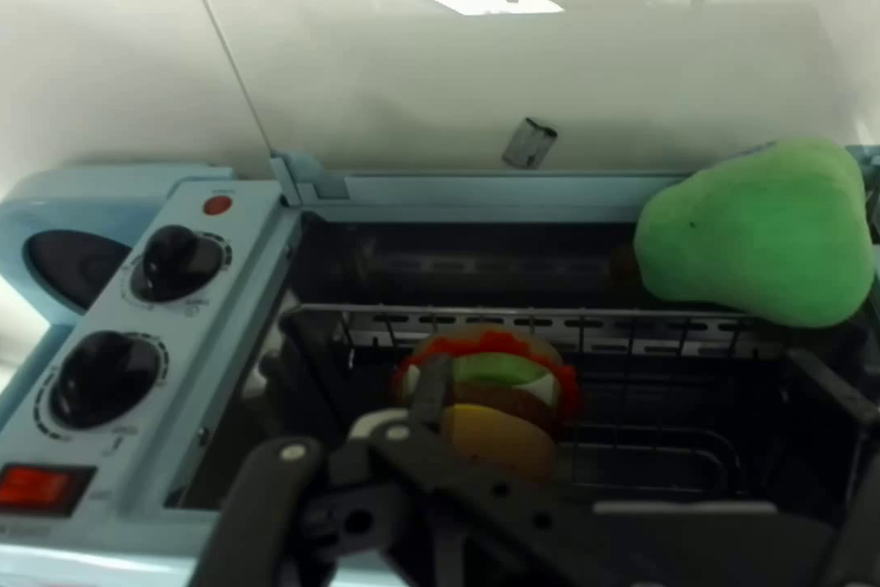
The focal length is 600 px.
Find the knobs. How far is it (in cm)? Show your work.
Location: (106, 379)
Edges: (71, 352), (133, 406)
Size in pixels = √((133 − 71)² + (406 − 352)²) = 82 px
Physical size ≈ 2.8 cm
Depth = focal length × physical size / size in pixels = 600 × 2.8 / 82 = 20.5 cm
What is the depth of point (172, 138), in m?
0.30
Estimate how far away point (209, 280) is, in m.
0.24
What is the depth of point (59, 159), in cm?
32.2
